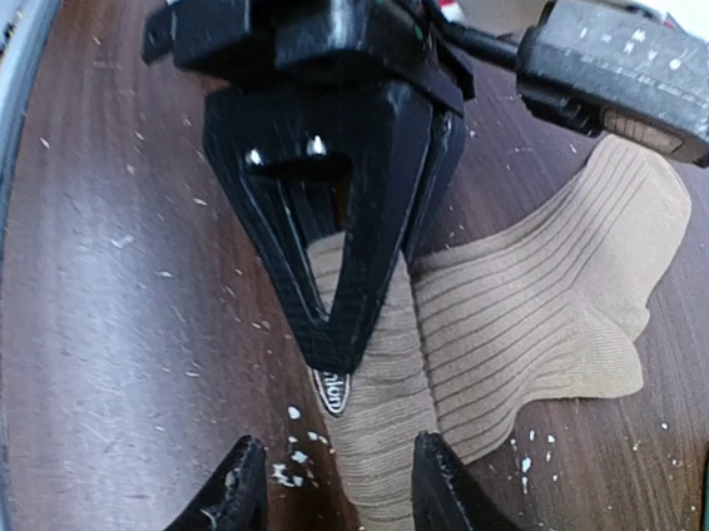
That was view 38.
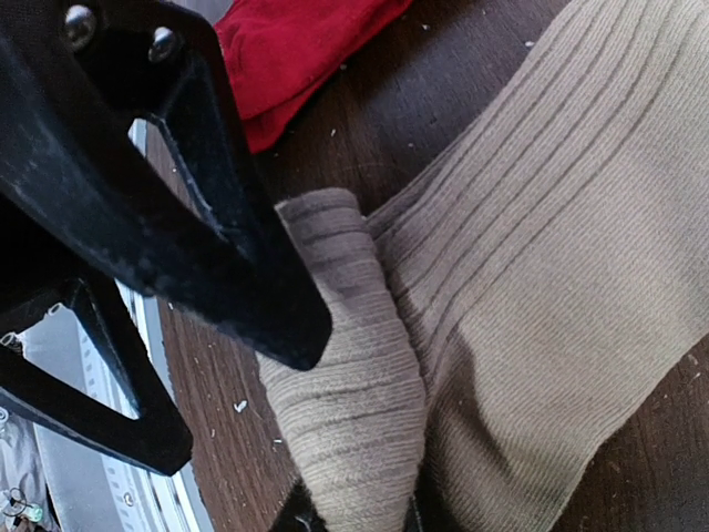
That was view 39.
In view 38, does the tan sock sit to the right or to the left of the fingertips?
Right.
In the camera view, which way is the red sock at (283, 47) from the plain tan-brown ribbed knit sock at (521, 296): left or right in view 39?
Left.
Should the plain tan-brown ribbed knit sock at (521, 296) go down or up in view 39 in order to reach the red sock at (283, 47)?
Up.
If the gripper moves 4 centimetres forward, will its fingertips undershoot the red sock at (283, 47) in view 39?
Yes.
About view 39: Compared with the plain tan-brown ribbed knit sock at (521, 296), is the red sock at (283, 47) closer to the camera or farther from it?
Farther.
